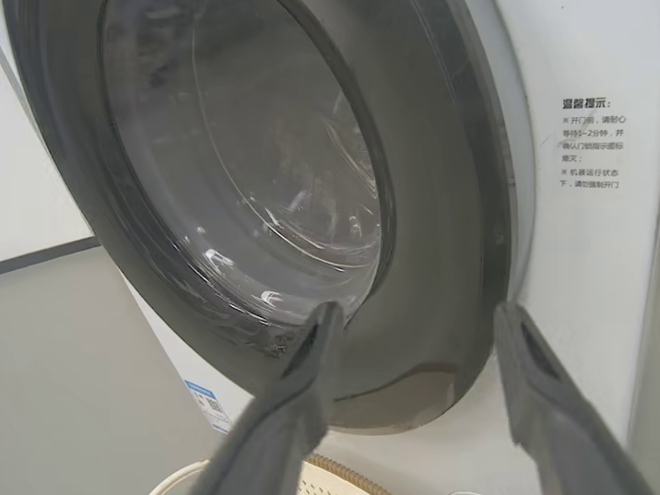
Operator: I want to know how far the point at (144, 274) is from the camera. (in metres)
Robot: about 0.485 metres
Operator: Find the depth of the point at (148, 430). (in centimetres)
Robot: about 77.2 centimetres
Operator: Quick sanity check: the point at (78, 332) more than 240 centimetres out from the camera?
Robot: no
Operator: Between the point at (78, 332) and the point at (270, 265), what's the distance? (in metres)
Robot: about 0.837 metres
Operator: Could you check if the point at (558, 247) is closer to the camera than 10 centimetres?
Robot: no
